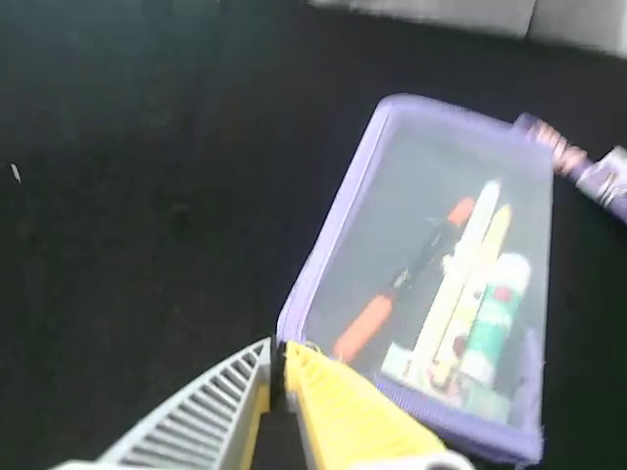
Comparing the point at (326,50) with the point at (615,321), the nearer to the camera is the point at (615,321).
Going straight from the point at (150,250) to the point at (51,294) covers 5.2 centimetres.
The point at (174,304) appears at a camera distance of 23.2 centimetres.
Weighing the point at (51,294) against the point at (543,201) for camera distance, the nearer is the point at (51,294).
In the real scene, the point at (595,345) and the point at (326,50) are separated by 27.5 centimetres, point to point.
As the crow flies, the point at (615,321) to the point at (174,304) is 24.8 centimetres.
